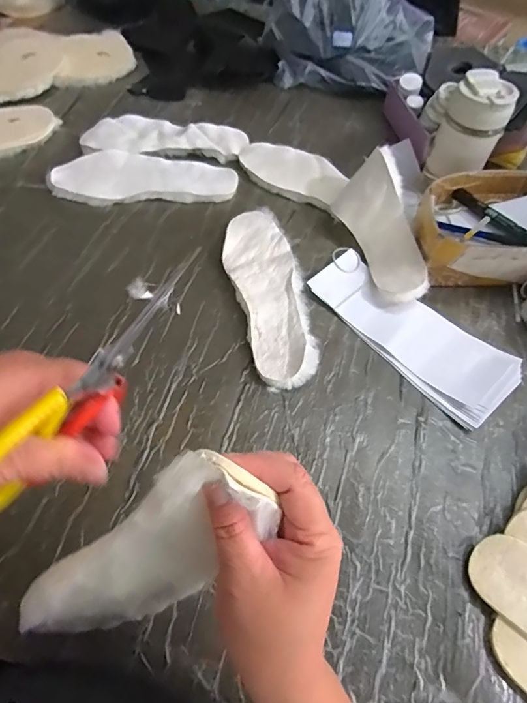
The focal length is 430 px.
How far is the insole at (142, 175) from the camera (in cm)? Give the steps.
Edge pixels: (45, 180), (237, 174)
True size: about 29.3 cm
Size in pixels = sqrt((237 - 45)^2 + (180 - 174)^2) = 192 px
Distance = focal length * true size / size in pixels = 430 * 29.3 / 192 = 65.6 cm
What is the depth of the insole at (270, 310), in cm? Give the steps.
Edge pixels: (243, 212), (300, 386)
True size: about 23.8 cm
Size in pixels = sqrt((300 - 243)^2 + (386 - 212)^2) = 183 px
Distance = focal length * true size / size in pixels = 430 * 23.8 / 183 = 55.9 cm
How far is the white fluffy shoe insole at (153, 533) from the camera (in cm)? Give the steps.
Edge pixels: (21, 633), (242, 468)
True size: about 17.8 cm
Size in pixels = sqrt((242 - 21)^2 + (633 - 468)^2) = 276 px
Distance = focal length * true size / size in pixels = 430 * 17.8 / 276 = 27.7 cm
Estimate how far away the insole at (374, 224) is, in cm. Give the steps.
Edge pixels: (375, 147), (418, 298)
True size: about 21.4 cm
Size in pixels = sqrt((418 - 375)^2 + (298 - 147)^2) = 157 px
Distance = focal length * true size / size in pixels = 430 * 21.4 / 157 = 58.6 cm
